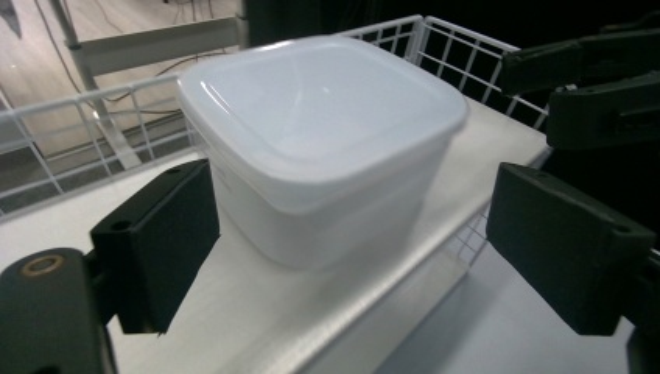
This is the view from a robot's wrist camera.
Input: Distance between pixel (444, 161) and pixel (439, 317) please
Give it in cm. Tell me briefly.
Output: approx 21.0 cm
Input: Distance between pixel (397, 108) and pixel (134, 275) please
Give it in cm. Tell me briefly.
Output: approx 13.6 cm
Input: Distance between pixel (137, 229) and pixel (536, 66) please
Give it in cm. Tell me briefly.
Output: approx 21.1 cm
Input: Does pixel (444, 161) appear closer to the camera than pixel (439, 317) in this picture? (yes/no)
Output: yes
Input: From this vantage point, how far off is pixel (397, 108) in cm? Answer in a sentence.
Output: Its depth is about 16.6 cm.
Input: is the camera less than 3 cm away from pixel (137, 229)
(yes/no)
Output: no
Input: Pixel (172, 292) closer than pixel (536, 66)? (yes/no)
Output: yes
